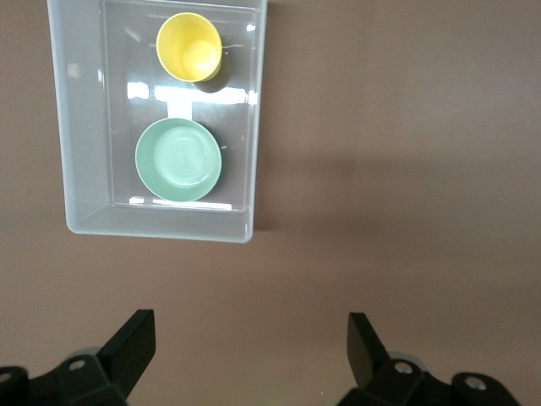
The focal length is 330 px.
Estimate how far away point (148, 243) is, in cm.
53.3
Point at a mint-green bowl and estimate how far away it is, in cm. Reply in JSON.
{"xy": [177, 152], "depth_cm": 49.9}
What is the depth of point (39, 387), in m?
0.10
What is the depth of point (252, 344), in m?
0.58
